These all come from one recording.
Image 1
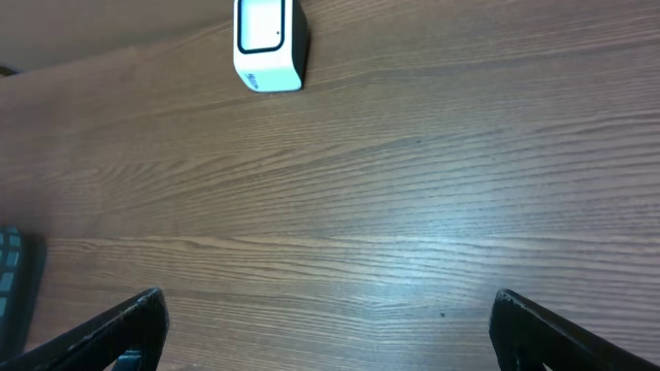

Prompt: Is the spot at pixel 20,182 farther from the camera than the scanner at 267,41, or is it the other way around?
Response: The spot at pixel 20,182

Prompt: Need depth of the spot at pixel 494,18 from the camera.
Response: 16.3 inches

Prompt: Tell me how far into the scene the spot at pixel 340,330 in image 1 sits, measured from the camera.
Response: 14.7 inches

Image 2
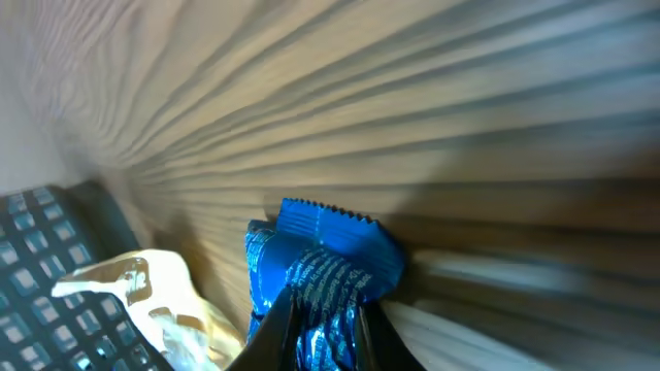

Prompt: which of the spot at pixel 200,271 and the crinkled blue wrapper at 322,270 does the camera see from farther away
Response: The spot at pixel 200,271

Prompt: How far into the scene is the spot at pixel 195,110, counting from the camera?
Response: 5.0 inches

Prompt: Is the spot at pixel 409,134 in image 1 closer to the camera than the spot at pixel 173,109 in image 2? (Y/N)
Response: N

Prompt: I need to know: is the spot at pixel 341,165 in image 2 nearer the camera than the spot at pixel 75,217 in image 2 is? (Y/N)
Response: Y

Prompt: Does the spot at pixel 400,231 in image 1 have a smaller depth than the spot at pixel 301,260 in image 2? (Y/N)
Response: N

